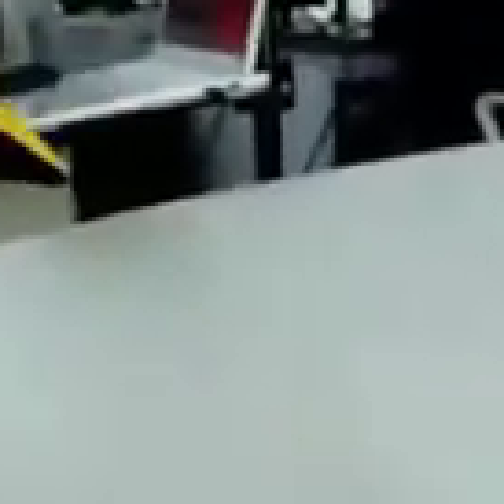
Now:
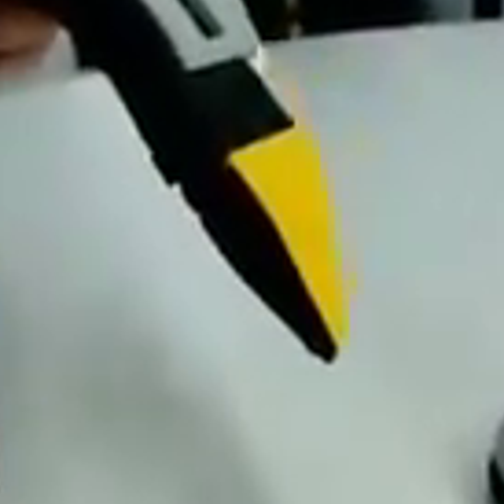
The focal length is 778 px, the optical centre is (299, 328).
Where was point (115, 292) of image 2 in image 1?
[50, 475]
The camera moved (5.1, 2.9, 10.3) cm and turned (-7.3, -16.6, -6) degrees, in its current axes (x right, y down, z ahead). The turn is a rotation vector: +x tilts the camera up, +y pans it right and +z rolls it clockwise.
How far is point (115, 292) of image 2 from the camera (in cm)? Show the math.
Match in image 1: (50, 475)
Lens distortion: too large to triangulate
Depth: about 27.9 cm
